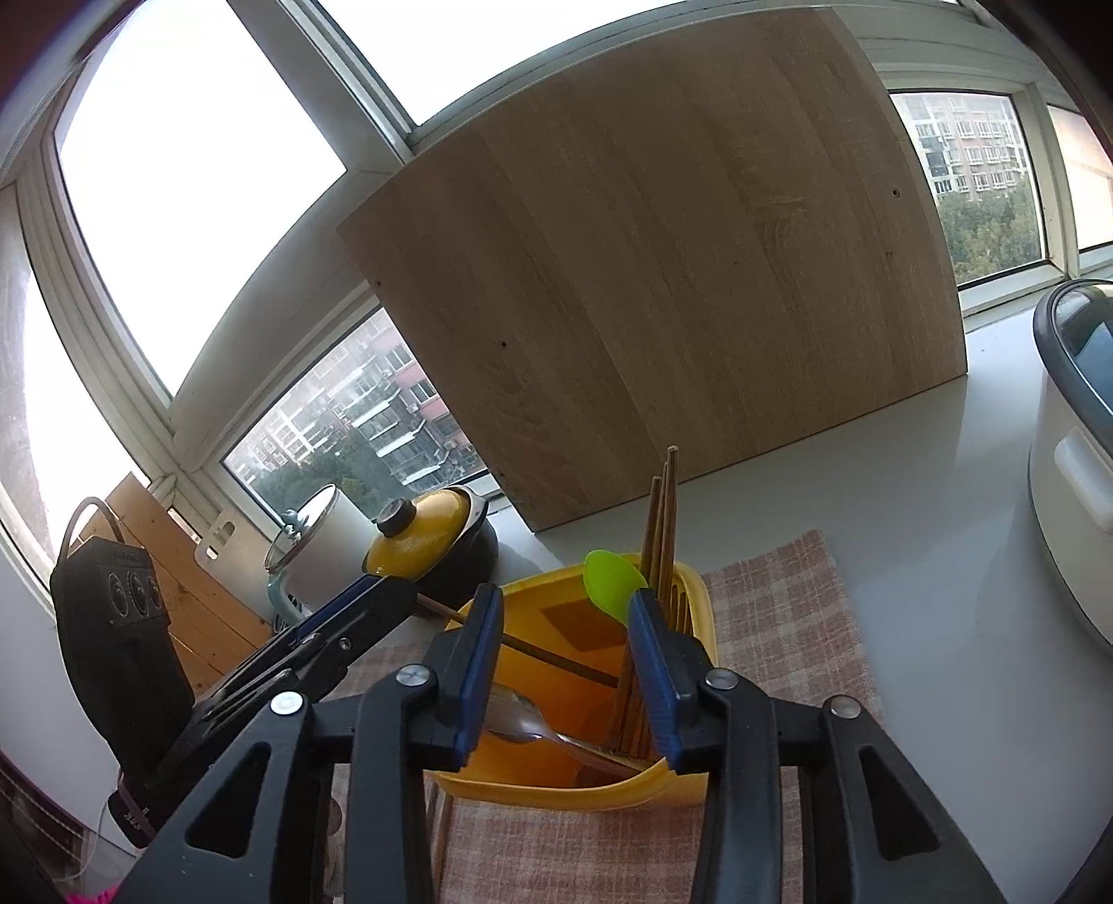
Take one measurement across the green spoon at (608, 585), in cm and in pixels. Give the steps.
Real size ≈ 2.4 cm
Edges: (595, 606), (626, 559)
Size in pixels = sqrt((626 - 595)^2 + (606 - 559)^2) = 56 px
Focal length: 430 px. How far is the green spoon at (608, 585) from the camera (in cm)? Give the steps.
Depth = focal length * real size / size in pixels = 430 * 2.4 / 56 = 18.4 cm
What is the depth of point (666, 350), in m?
0.36
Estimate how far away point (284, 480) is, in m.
0.70
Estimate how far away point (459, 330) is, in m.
0.38
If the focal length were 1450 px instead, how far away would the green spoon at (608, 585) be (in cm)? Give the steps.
Depth = focal length * real size / size in pixels = 1450 * 2.4 / 56 = 62.1 cm
